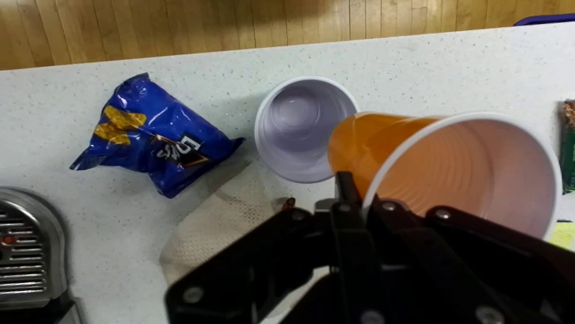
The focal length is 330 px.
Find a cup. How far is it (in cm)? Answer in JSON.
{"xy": [308, 104], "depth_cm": 38.7}
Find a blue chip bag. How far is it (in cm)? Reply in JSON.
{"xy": [154, 138], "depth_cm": 34.4}
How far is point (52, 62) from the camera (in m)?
1.175
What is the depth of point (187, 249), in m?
0.379
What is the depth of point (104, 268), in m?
0.434
